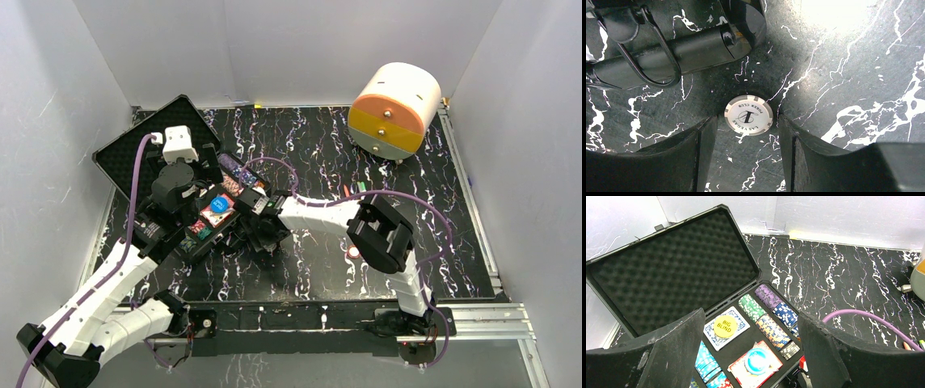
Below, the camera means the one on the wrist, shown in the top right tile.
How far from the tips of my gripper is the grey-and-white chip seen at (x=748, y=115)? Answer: I'd put it at 0.2 inches.
